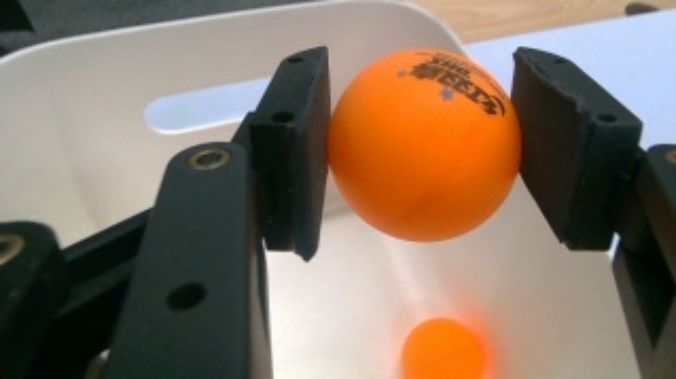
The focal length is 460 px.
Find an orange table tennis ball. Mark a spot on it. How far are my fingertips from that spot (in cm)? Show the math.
Where the fingertips would meet: pixel (412, 105), depth ≈ 10.8 cm
Orange table tennis ball: pixel (424, 125), depth ≈ 9.5 cm
Forward = object depth - fingertip depth = 9.5 - 10.8 = -1.3 cm
Right of the fingertips ≈ 0.2 cm
Down from the fingertips ≈ 0.5 cm
Distance = sqrt(forward^2 + right^2 + down^2) = sqrt((-1.3)^2 + 0.2^2 + 0.5^2) = 1.4 cm
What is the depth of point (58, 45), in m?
0.169
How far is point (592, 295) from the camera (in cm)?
14.3
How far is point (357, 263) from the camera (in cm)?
27.4
